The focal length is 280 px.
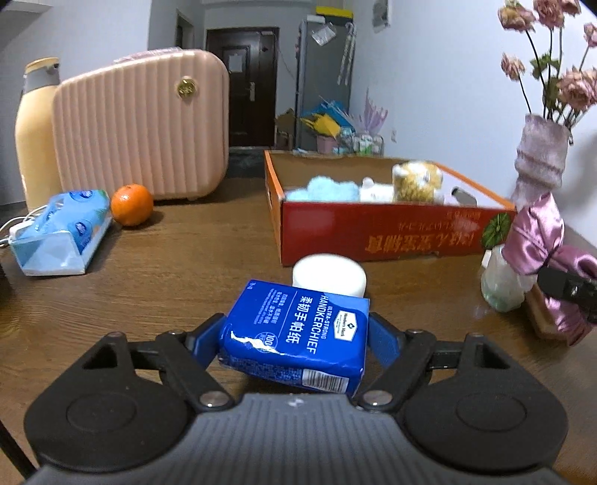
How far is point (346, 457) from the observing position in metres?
0.041

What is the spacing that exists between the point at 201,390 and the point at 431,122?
5.148ft

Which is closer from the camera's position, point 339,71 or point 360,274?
point 360,274

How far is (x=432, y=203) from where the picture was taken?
0.871 ft

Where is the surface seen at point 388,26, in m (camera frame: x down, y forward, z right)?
(-1.671, 1.512, 0.688)

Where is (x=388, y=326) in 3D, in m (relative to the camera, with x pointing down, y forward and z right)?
(0.036, 0.121, 0.042)

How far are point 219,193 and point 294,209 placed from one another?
25.2 cm

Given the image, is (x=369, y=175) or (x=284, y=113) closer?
(x=369, y=175)

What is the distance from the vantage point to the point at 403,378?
0.226 ft

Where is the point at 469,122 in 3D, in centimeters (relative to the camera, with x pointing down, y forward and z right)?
(-54.8, 94.7, 74.6)

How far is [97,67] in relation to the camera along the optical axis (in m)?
1.712

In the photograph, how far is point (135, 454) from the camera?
0.116 ft

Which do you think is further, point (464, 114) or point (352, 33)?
point (352, 33)

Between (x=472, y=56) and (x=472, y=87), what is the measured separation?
155 millimetres

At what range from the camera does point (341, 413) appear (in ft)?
0.179

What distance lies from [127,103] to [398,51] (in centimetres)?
186.9

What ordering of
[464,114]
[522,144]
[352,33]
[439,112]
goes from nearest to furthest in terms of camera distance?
[522,144] < [464,114] < [439,112] < [352,33]

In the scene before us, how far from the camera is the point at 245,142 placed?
4.494 metres

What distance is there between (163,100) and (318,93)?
2727 mm

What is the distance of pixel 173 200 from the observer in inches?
16.76

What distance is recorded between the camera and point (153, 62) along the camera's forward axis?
0.287 metres

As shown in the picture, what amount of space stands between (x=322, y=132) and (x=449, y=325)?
254.5 centimetres

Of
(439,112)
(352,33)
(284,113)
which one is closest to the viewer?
(439,112)
